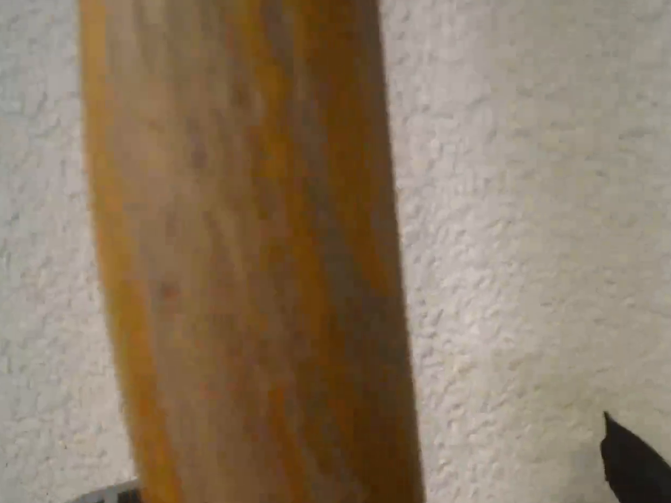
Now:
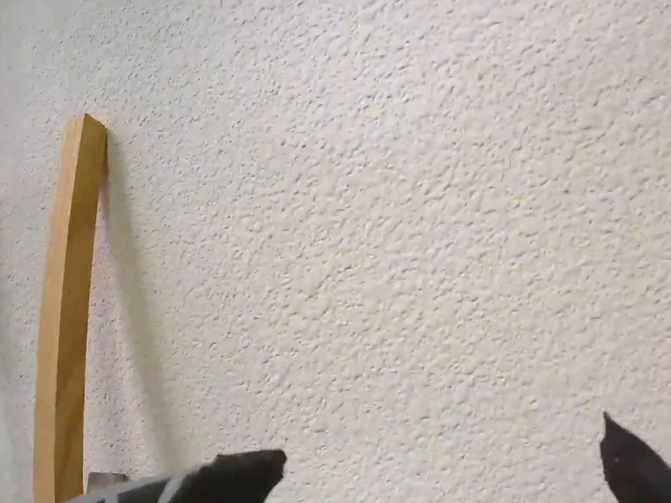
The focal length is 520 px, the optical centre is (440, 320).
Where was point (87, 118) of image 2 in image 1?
out of view
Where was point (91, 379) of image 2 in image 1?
out of view
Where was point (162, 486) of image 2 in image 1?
on the gripper
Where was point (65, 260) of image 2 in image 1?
out of view
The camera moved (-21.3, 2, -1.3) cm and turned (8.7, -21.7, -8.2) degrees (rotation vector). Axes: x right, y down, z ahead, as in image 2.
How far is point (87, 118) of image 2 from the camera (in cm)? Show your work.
In image 1: out of view, so can't triangulate
Depth by eye ≈ 29.0 cm
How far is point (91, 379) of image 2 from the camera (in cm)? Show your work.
In image 1: out of view, so can't triangulate
Depth by eye ≈ 32.3 cm
